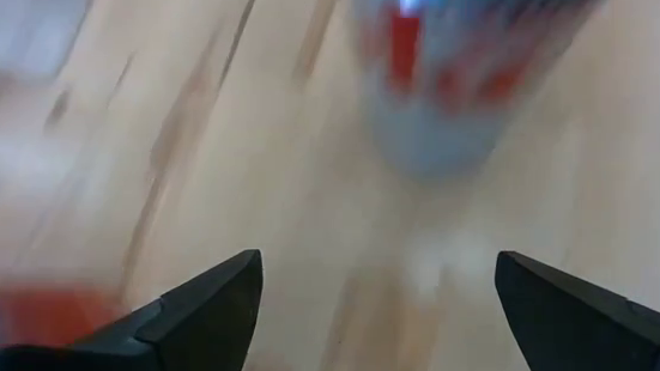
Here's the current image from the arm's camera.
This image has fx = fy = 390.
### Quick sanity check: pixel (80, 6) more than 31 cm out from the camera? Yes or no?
no

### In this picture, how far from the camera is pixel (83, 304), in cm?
approximately 16.3 cm

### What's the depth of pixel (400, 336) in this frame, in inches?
approximately 6.3 in

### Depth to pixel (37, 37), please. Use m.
approximately 0.225 m

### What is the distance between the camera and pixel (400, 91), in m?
approximately 0.188 m

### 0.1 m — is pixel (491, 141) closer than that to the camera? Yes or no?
no

